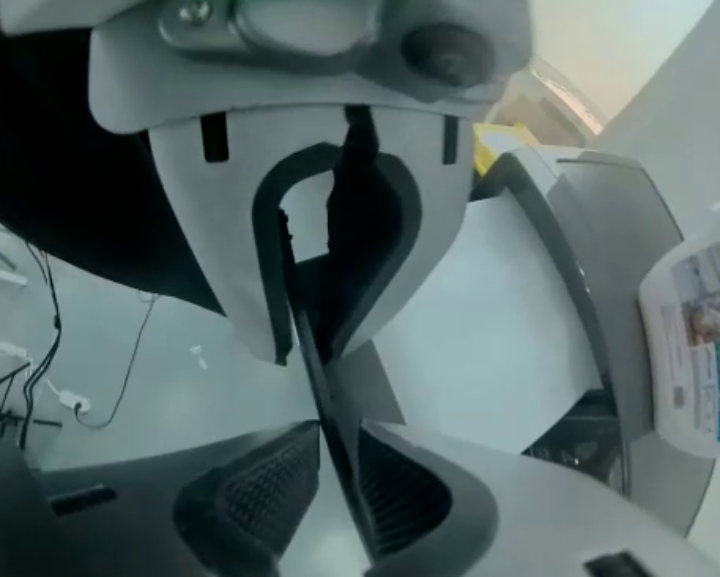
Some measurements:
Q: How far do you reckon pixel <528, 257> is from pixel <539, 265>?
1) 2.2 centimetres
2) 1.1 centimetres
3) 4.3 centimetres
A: 2) 1.1 centimetres
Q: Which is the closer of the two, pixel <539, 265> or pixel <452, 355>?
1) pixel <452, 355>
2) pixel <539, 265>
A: 1) pixel <452, 355>
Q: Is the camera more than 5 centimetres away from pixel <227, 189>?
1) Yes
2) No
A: 1) Yes
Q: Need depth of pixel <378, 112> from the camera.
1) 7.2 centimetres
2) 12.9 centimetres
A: 1) 7.2 centimetres
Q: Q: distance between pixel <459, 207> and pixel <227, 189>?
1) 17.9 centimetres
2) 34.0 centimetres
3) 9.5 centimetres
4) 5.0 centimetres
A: 3) 9.5 centimetres
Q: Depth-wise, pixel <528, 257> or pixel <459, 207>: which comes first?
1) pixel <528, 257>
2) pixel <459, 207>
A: 2) pixel <459, 207>
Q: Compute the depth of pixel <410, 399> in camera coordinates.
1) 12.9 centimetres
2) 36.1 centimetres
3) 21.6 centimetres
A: 1) 12.9 centimetres
